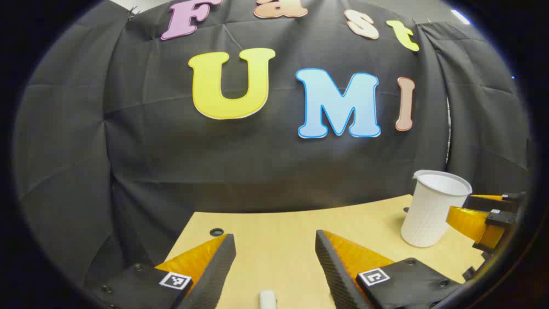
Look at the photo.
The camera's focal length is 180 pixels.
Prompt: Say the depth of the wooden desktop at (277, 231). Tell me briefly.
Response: Estimated at 60.9 centimetres.

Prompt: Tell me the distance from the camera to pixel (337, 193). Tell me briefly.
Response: Somewhere near 74.2 centimetres.

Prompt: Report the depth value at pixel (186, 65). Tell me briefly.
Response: Approximately 61.3 centimetres.

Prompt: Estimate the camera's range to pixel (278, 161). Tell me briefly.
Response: 70.3 centimetres, roughly.

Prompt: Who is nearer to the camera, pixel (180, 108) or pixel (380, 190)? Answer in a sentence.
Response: Pixel (180, 108) is in front.

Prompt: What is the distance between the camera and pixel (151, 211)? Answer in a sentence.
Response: I'd say 66.1 centimetres.

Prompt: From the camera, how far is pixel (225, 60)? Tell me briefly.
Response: 62.5 centimetres.

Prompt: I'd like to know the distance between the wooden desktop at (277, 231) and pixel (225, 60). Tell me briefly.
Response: 81.4 centimetres

